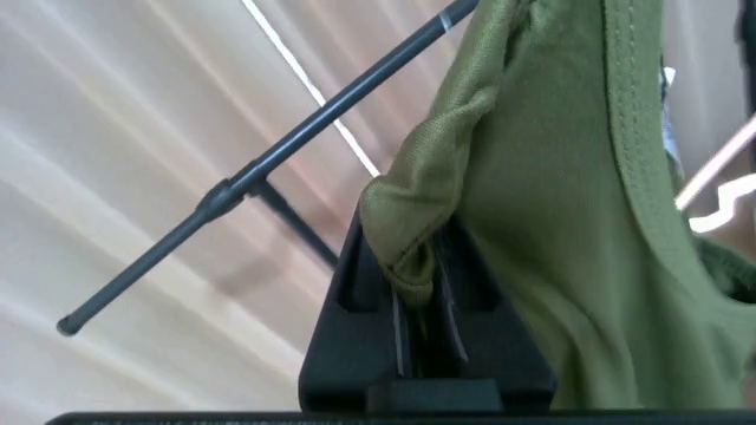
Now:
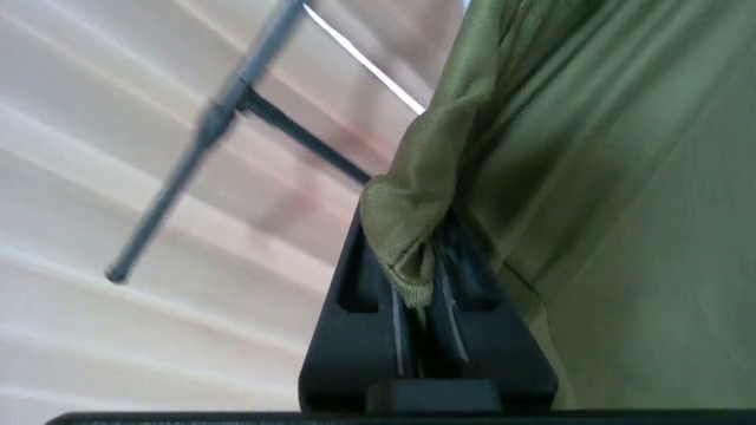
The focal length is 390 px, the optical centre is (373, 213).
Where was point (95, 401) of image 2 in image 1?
out of view
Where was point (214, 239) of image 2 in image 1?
[172, 290]
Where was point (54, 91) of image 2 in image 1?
[59, 122]
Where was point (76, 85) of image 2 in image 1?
[83, 122]
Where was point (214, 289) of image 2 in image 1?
[155, 341]
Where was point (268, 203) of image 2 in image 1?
[237, 265]
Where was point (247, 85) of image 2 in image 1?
[263, 174]
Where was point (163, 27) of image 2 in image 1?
[187, 91]
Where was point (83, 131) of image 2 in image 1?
[73, 164]
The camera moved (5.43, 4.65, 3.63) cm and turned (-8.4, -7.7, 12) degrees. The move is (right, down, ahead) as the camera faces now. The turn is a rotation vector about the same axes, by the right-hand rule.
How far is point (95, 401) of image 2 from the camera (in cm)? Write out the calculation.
Same point in image 1: out of view, so can't triangulate
Depth by eye ≈ 82.4 cm
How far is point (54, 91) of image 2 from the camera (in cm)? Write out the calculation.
Same point in image 1: (59, 122)
Lens distortion: small
With the camera's turn undone = (59, 122) rotated by (8.4, 7.7, -12) degrees = (113, 131)
Parallax in x = 113 - 54 = 59 px
Pixels from centre = 113 - 373 = -260 px
Depth = (focal length × move right - pixels from centre × move ahead) / parallax = (390 × 5.43 - (-260) × 3.63) / 59 = (2117.7 - (-943.8)) / 59 = 3061.5 / 59 = 51.9 cm
